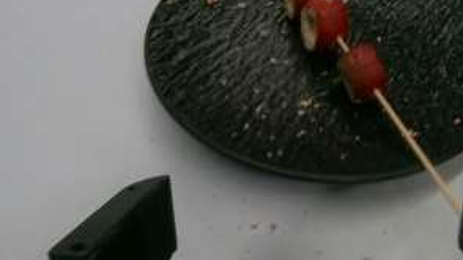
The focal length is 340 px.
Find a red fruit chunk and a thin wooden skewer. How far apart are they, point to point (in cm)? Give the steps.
Red fruit chunk: pixel (361, 68), depth ≈ 17.1 cm
Thin wooden skewer: pixel (449, 196), depth ≈ 15.8 cm
Offset across the image ≈ 7.4 cm
Depth offset = 17.1 − 15.8 = 1.3 cm
Distance = √(offset across the image² + depth offset²) = √(7.4² + 1.3²) = 7.5 cm
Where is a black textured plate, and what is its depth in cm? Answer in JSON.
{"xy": [252, 93], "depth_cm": 18.6}
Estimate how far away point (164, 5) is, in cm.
20.8
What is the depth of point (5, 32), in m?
0.225
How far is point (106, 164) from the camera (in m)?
0.175
